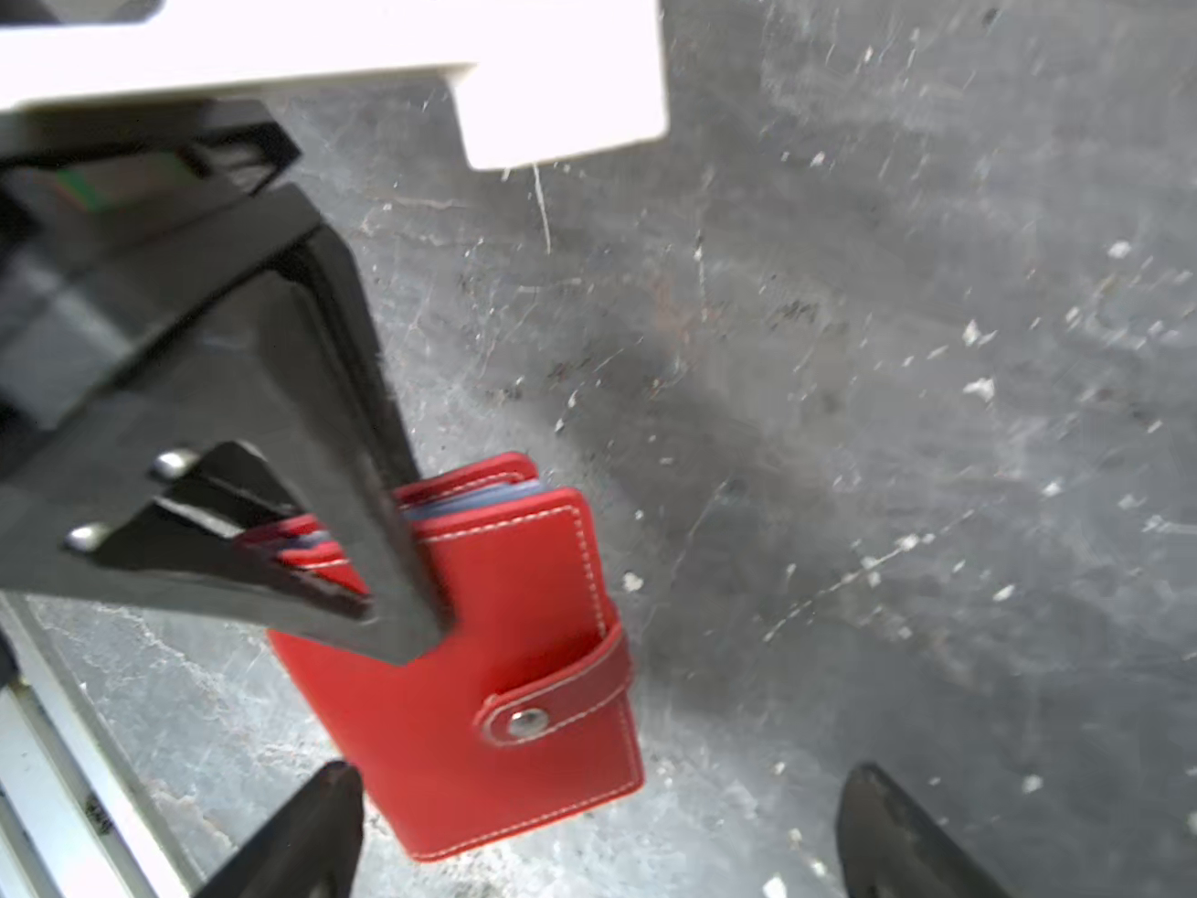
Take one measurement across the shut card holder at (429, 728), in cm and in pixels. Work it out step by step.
Physical span ≈ 7.5 cm
Edge pixels: (312, 710), (617, 609)
Span in pixels = √((617 - 312)² + (710 - 609)²) = 321 px
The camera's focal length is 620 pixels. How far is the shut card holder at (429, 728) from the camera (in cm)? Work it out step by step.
Depth = focal length × physical span / span in pixels = 620 × 7.5 / 321 = 14.5 cm
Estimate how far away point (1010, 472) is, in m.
0.251
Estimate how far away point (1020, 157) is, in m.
0.296
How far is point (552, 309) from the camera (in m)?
0.307
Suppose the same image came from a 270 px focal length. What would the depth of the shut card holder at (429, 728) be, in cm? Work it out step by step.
Depth = focal length × physical span / span in pixels = 270 × 7.5 / 321 = 6.3 cm
